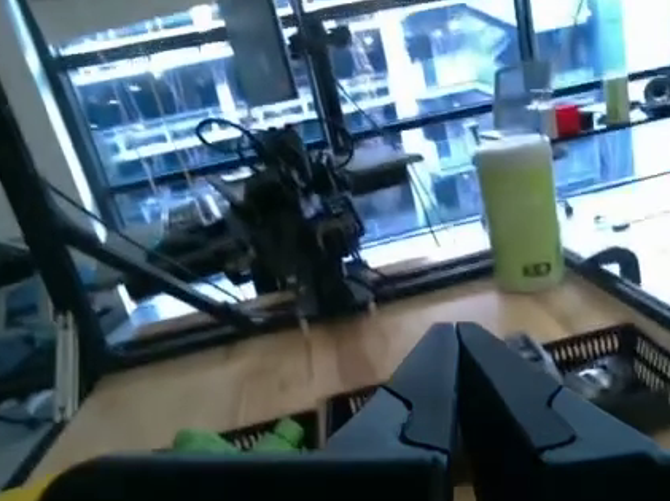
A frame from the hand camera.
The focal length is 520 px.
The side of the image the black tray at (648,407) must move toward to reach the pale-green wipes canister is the left.
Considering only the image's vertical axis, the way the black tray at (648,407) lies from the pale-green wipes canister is down.
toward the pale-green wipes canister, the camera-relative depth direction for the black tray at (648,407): farther
